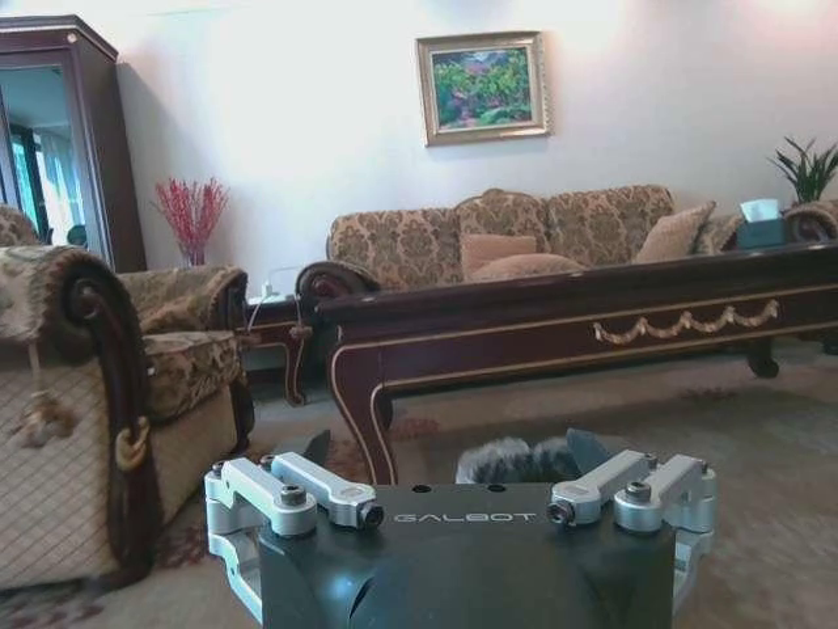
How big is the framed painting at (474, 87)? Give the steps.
Real size ≈ 80.2 cm
Opposite edges: (422, 92), (546, 81)
Size in pixels = √((546 − 422)² + (92 − 81)²) = 124 px
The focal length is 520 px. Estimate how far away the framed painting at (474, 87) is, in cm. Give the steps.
Distance = focal length × real size ÷ size in pixels = 520 × 80.2 ÷ 124 = 336.3 cm
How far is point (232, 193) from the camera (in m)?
3.21
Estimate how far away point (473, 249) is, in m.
2.94
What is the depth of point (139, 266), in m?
3.05
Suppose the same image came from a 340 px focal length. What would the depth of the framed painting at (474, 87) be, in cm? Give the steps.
Distance = focal length × real size ÷ size in pixels = 340 × 80.2 ÷ 124 = 219.9 cm
